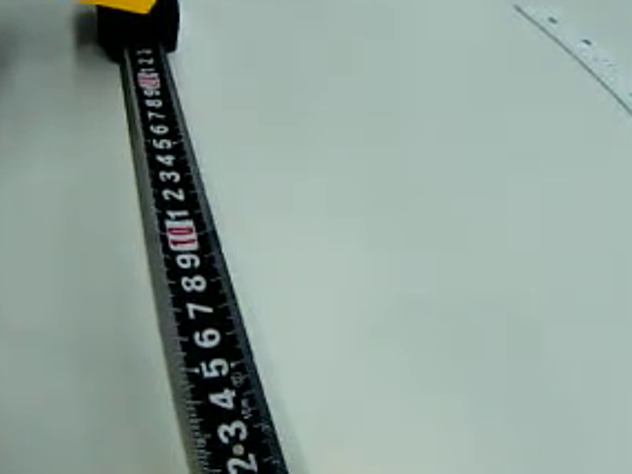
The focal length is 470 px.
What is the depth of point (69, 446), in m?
0.131
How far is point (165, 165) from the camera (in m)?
0.180
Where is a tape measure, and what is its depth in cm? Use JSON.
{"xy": [236, 450], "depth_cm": 11.5}
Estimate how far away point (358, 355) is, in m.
0.150
